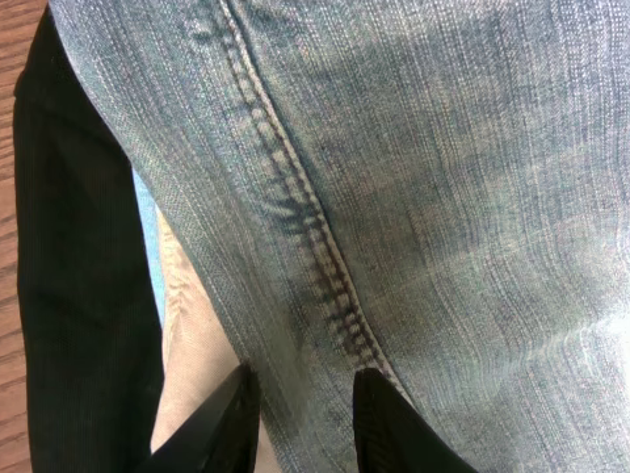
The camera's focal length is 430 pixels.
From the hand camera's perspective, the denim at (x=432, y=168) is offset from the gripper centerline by 4.4 centimetres up.
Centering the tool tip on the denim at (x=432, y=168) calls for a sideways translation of 3.0 centimetres to the right.
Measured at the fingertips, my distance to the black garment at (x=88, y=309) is 9.6 centimetres.
